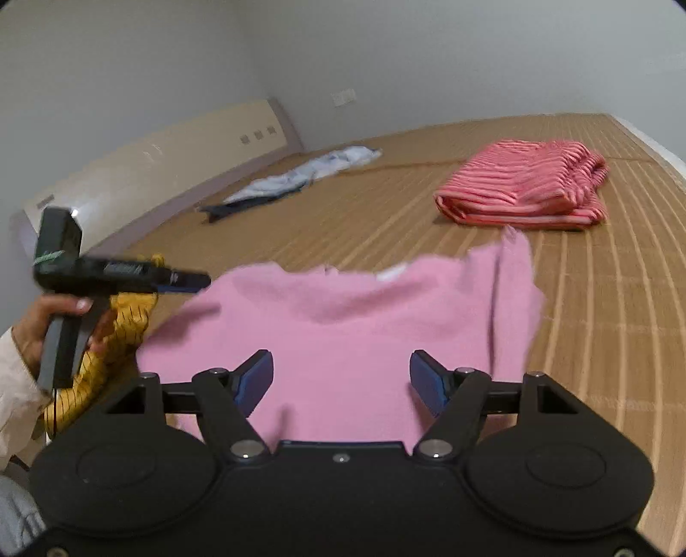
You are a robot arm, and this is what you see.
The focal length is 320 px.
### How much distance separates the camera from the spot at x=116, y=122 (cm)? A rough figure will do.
127 cm

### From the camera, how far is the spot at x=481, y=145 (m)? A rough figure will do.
0.75 m

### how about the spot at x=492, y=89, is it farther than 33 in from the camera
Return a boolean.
True

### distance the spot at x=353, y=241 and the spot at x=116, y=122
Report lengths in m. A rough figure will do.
1.69 m

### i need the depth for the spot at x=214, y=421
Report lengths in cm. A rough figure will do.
6 cm

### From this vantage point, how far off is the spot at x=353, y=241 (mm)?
436 mm

